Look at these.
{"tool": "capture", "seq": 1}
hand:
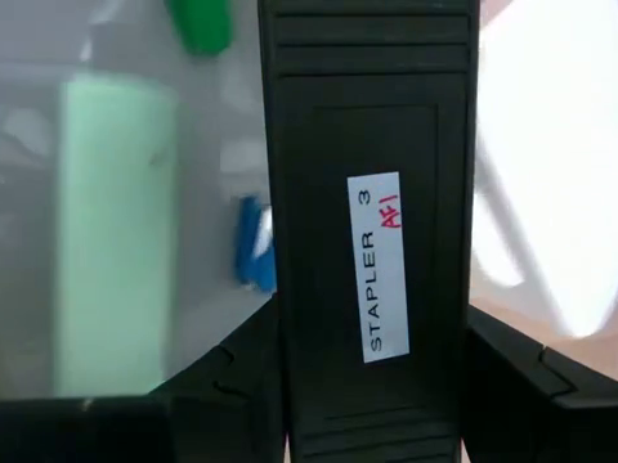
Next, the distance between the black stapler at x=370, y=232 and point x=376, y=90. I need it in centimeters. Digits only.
2.5
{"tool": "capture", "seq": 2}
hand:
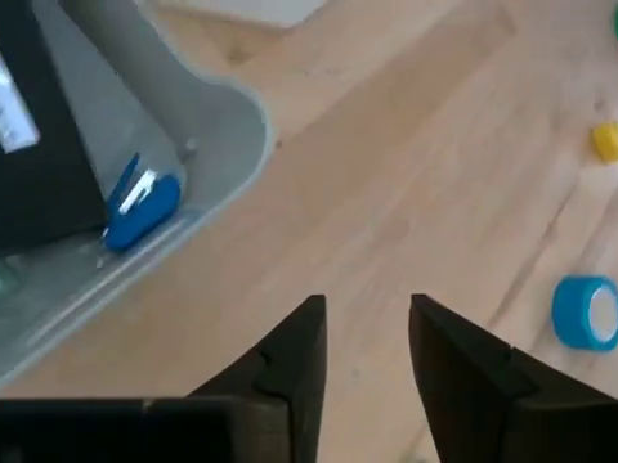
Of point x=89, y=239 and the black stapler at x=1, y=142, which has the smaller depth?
black stapler at x=1, y=142
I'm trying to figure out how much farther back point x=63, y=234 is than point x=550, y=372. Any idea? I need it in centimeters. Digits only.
7.9
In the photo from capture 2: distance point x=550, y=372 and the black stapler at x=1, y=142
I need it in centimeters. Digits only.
16.0
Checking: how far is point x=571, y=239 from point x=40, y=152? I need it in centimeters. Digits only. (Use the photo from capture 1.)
22.1
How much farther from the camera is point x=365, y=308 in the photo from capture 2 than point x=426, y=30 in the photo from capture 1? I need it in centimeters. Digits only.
17.7
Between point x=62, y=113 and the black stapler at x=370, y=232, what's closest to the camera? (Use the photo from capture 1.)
black stapler at x=370, y=232
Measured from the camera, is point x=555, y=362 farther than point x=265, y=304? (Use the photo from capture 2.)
Yes.
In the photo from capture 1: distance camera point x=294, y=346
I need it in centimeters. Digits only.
7.9
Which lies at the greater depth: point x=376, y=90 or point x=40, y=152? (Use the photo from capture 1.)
point x=40, y=152
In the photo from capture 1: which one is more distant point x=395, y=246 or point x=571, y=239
point x=571, y=239
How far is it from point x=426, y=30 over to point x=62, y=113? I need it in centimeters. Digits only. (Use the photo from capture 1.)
13.5
